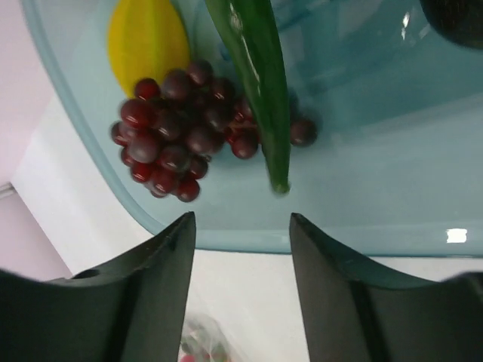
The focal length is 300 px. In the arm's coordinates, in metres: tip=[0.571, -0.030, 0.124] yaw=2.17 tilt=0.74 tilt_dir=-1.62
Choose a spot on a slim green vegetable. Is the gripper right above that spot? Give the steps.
Slim green vegetable: pixel (245, 26)
Going straight down, the gripper lands at: (329, 145)
Offset right in the picture ≈ -0.026 m
Offset up in the picture ≈ 0.084 m
Picture right, in the arm's axes = (cos(yaw), sin(yaw)) = (cos(2.17), sin(2.17)) = (-0.564, 0.826)
Picture up, in the arm's axes = (-sin(yaw), cos(yaw)) = (-0.826, -0.564)
Move = offset right · picture right + offset up · picture up = -0.026 · (-0.564, 0.826) + 0.084 · (-0.826, -0.564) = (-0.055, -0.069) m
Goal = tip + move = (0.571, -0.030) + (-0.055, -0.069) = (0.516, -0.099) m
Distance to move = √((-0.055)² + (-0.069)²) = 0.088 m
Lined up (within 0.02 m)? 0.088 ≥ 0.02, so no
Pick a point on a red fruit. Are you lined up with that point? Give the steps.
Red fruit: pixel (146, 90)
Going straight down, the gripper lands at: (329, 145)
Offset right in the picture ≈ -0.121 m
Offset up in the picture ≈ 0.043 m
Picture right, in the arm's axes = (cos(yaw), sin(yaw)) = (cos(2.17), sin(2.17)) = (-0.564, 0.826)
Picture up, in the arm's axes = (-sin(yaw), cos(yaw)) = (-0.826, -0.564)
Move = offset right · picture right + offset up · picture up = -0.121 · (-0.564, 0.826) + 0.043 · (-0.826, -0.564) = (0.033, -0.124) m
Goal = tip + move = (0.571, -0.030) + (0.033, -0.124) = (0.604, -0.154) m
Distance to move = √(0.033² + (-0.124)²) = 0.128 m
Lined up (within 0.02 m)? 0.128 ≥ 0.02, so no
